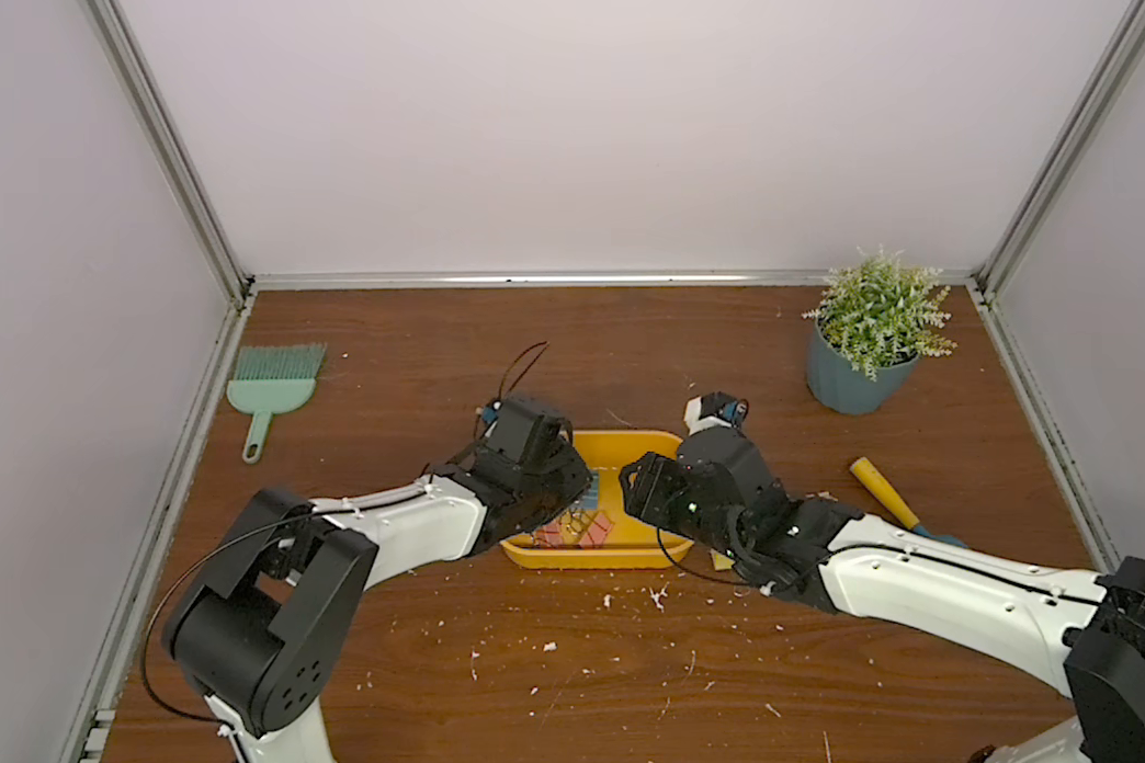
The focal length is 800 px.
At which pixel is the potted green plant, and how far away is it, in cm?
(875, 318), 95.7 cm
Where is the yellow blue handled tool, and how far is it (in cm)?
(863, 469), 99.9 cm
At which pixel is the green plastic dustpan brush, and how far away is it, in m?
(269, 379), 1.122 m
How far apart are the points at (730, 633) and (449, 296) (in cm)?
65.8
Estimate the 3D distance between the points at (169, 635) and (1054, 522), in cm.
98.0
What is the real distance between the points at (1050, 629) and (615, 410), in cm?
65.6
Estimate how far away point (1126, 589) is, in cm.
46.3
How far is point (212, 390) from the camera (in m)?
1.17
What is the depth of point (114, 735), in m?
0.83
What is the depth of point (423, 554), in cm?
62.2
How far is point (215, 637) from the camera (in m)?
0.49
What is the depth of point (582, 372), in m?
1.13
